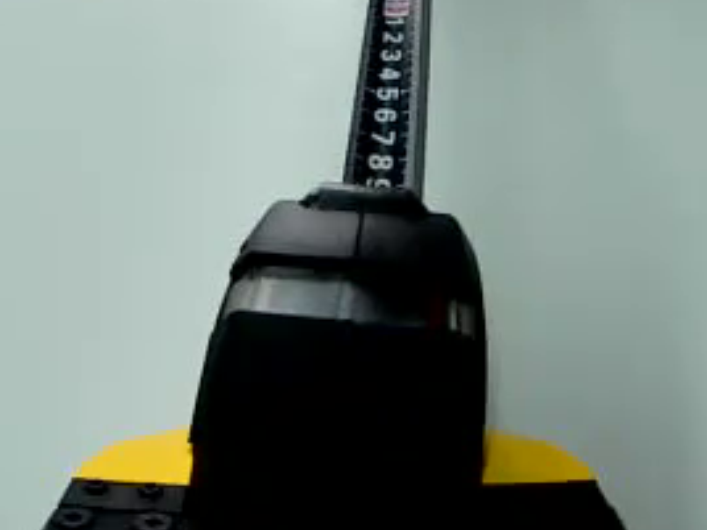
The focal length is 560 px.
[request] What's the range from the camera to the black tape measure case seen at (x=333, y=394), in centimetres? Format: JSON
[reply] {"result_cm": 7.8}
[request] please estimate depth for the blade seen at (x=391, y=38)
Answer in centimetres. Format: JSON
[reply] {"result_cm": 21.2}
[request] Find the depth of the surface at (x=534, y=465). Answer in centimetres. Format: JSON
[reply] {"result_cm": 9.4}
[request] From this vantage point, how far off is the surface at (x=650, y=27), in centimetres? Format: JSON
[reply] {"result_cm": 22.9}
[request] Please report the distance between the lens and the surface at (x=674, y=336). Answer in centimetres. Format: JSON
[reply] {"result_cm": 16.2}
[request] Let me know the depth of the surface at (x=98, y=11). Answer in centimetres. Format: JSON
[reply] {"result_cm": 23.4}
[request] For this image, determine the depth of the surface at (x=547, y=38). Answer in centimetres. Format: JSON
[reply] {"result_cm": 22.3}
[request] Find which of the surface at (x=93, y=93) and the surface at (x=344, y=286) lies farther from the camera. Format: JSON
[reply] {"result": "surface at (x=93, y=93)"}
